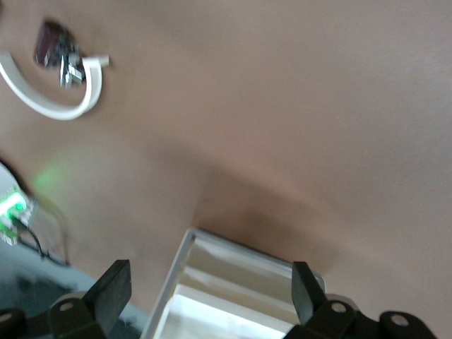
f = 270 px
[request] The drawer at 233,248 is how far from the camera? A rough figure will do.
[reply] 0.52 m
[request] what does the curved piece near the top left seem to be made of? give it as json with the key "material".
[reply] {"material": "plastic"}
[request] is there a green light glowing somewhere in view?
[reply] yes, there's a green light glowing at the left edge.
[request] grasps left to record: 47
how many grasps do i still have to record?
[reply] 47 grasps
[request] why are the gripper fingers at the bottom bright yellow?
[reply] they're not yellow, they're black
